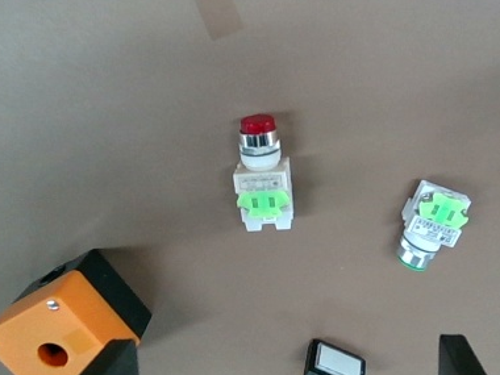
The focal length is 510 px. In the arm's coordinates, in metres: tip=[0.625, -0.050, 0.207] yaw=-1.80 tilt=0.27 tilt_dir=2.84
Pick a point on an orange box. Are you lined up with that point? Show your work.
Orange box: pixel (63, 324)
Going straight down, the gripper lands at: (314, 136)
Error right in the image: about -0.173 m
Error up in the image: about -0.111 m
Image right, in the arm's axes = (cos(yaw), sin(yaw)) = (cos(-1.80), sin(-1.80)) = (-0.227, -0.974)
Image up, in the arm's axes = (-sin(yaw), cos(yaw)) = (0.974, -0.227)
Move = error right * image right + error up * image up = -0.173 * (-0.227, -0.974) + (-0.111) * (0.974, -0.227) = (-0.069, 0.194) m
Target = tip + move = (0.625, -0.050) + (-0.069, 0.194) = (0.556, 0.144) m
Distance to move = sqrt((-0.069)^2 + 0.194^2) = 0.206 m
Lined up (within 0.02 m)? 0.206 >= 0.02, so no
